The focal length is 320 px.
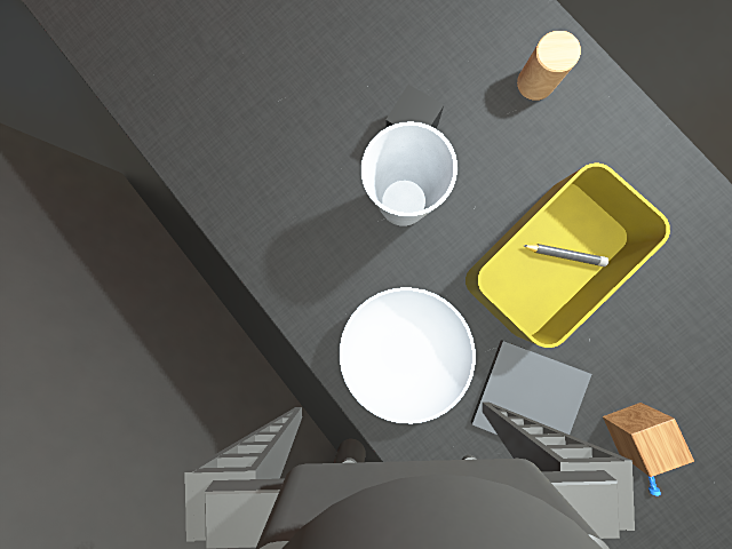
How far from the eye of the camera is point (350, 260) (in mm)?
387

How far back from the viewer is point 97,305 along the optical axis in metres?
0.629

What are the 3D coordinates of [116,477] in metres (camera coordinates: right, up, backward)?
(-0.352, -0.286, -0.451)

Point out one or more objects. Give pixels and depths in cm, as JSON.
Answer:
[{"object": "block", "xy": [415, 109], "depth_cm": 34.2}, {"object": "pen", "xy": [569, 254], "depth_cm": 35.5}, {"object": "tile", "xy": [532, 388], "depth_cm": 35.9}, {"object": "bowl", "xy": [407, 355], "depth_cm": 37.5}, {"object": "bolt", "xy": [653, 486], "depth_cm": 34.7}, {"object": "cube", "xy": [649, 438], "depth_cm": 31.5}]

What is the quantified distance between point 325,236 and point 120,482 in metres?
0.455

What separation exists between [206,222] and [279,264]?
10.9 cm

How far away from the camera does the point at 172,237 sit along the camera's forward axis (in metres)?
1.085

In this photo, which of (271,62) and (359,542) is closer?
(359,542)

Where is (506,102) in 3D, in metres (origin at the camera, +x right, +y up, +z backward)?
(0.166, 0.204, -0.379)

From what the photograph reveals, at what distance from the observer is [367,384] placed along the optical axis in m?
0.363

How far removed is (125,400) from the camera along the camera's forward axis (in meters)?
0.541

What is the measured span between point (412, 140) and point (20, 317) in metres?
0.636

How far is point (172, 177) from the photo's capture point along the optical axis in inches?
16.08

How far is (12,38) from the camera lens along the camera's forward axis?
1156 mm

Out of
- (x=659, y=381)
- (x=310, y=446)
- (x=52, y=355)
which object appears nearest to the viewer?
(x=659, y=381)

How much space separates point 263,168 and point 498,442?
0.429 m

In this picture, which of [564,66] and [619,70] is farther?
[619,70]

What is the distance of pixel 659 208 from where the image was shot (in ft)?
1.187
